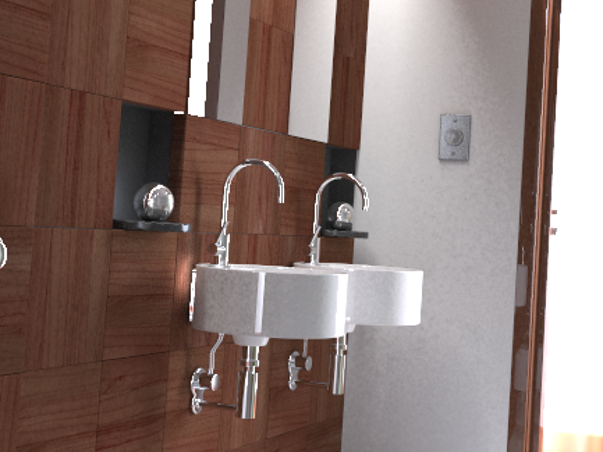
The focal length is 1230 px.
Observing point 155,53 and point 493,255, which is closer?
point 493,255

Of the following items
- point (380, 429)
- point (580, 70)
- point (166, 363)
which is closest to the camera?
point (580, 70)

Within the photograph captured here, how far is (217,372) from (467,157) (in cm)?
50

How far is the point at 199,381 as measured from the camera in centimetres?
187

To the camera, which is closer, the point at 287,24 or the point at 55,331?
the point at 287,24

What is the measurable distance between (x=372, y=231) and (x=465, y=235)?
0.45ft

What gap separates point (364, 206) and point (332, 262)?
3.7 inches

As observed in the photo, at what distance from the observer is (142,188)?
1923mm

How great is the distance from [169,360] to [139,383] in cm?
6

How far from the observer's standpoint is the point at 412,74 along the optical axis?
1.74m

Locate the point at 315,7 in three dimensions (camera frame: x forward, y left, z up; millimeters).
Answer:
(1809, -21, 323)

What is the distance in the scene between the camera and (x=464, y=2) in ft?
5.62

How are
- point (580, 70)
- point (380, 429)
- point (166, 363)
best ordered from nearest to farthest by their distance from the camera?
point (580, 70)
point (380, 429)
point (166, 363)

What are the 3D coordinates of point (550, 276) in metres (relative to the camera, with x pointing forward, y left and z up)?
(1.66, -0.34, -0.07)

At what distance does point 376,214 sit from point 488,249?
0.56 feet

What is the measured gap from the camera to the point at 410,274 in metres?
1.74

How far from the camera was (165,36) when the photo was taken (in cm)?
191

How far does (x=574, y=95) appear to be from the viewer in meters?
1.65

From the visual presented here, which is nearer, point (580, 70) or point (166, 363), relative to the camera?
point (580, 70)

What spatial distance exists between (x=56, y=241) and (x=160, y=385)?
0.29 m

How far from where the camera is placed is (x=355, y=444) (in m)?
1.77

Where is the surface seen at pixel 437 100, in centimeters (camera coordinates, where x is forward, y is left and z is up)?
(173, -19, 18)

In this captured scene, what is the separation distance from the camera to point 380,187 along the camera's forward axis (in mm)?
1760
